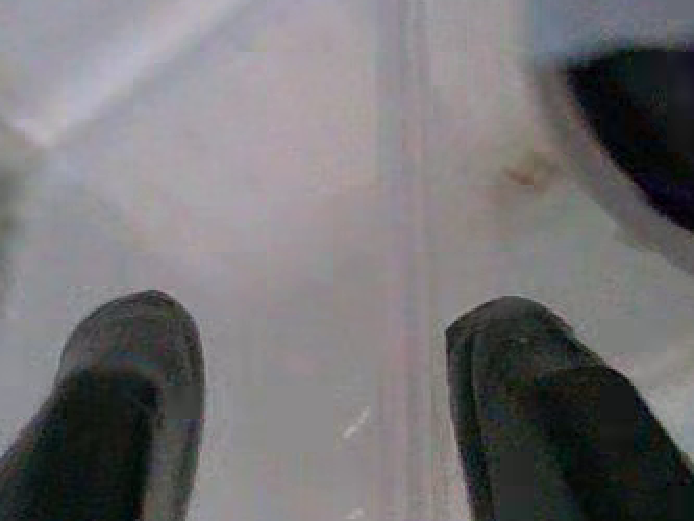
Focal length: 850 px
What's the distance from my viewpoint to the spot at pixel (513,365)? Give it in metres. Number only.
0.084

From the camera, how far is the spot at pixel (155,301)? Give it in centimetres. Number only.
10.0

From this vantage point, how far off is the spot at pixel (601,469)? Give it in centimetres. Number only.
6.6

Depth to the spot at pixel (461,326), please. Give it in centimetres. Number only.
11.0

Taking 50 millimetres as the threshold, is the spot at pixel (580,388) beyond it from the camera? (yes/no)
yes

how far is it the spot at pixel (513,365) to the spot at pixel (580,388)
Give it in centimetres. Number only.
0.8

